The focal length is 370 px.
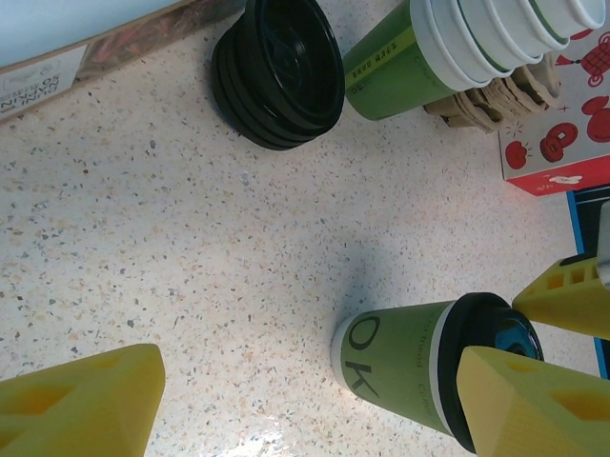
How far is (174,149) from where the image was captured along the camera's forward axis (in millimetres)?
232

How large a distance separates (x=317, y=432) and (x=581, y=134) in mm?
453

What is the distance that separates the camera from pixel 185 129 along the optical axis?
238 millimetres

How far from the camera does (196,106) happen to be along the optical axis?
24.6cm

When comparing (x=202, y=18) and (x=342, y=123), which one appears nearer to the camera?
(x=202, y=18)

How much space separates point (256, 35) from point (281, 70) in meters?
0.038

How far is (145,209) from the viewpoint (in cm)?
21.5

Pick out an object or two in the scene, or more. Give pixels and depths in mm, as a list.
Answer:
- cup (410,366): 206 mm

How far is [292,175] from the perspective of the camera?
285mm

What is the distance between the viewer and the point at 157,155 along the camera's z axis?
22.4 centimetres

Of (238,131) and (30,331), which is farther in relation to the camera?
(238,131)

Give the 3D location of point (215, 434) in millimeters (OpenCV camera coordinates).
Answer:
(-52, 122, 217)

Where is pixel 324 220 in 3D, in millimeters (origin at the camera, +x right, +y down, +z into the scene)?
(16, -6, 297)

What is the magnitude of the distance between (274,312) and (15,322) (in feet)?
0.468

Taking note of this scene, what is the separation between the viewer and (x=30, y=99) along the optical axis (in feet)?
0.571

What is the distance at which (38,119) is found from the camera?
190mm

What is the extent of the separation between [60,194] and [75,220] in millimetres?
15

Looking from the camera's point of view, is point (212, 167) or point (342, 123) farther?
point (342, 123)
